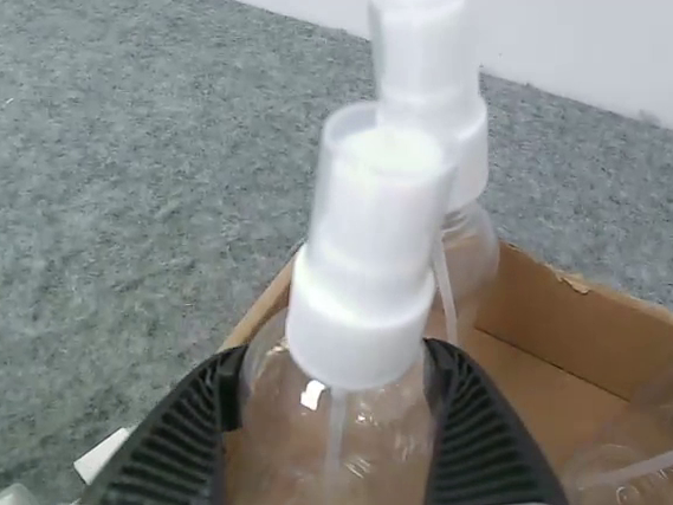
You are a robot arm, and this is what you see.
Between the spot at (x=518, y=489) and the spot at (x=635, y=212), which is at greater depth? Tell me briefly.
The spot at (x=635, y=212), I'd say.
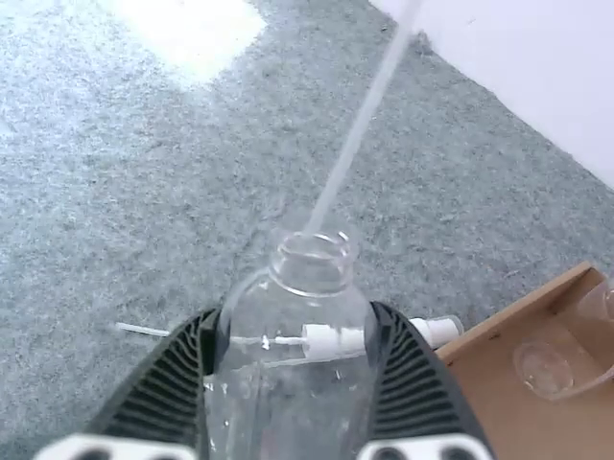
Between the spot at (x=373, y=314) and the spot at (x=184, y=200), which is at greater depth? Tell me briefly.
The spot at (x=184, y=200), I'd say.
